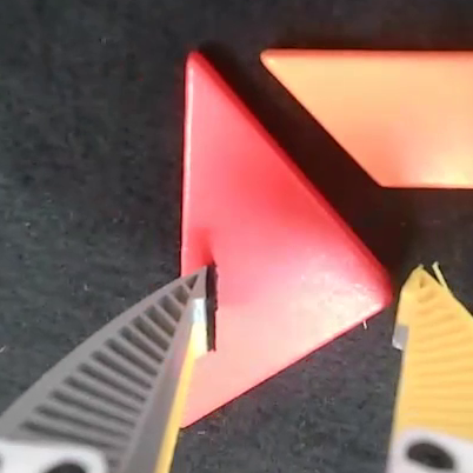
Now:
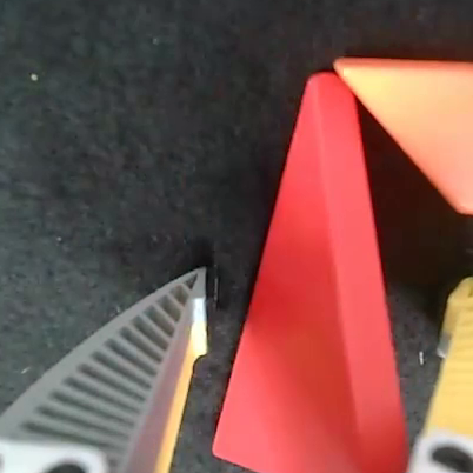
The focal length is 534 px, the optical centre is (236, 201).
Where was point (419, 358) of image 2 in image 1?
[363, 324]
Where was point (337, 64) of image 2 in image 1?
[263, 55]
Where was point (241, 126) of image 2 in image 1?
hidden
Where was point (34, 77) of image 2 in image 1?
out of view
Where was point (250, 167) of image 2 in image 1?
hidden
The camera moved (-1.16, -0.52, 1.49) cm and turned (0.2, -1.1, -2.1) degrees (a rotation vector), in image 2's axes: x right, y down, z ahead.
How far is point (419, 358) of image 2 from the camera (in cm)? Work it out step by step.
In image 1: (363, 324)
Lens distortion: small
Without the rotation = (363, 324) rotated by (-0.2, 1.1, 2.1) degrees = (369, 331)
Parallax in x = 369 - 419 = -50 px
Pixels from centre = 369 - 236 = 133 px
Depth = (focal length * move right - pixels from centre * move ahead) / parallax = (534 * (-1.16) - 133 * 1.49) / (-50) = (-619.44 - 198.17) / (-50) = -817.61 / (-50) = 16.4 cm
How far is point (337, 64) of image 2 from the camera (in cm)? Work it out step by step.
In image 1: (263, 55)
Lens distortion: small
Without the rotation = (263, 55) rotated by (-0.2, 1.1, 2.1) degrees = (279, 58)
Parallax in x = 279 - 337 = -58 px
Pixels from centre = 279 - 236 = 43 px
Depth = (focal length * move right - pixels from centre * move ahead) / parallax = (534 * (-1.16) - 43 * 1.49) / (-58) = (-619.44 - 64.07) / (-58) = -683.51 / (-58) = 11.8 cm
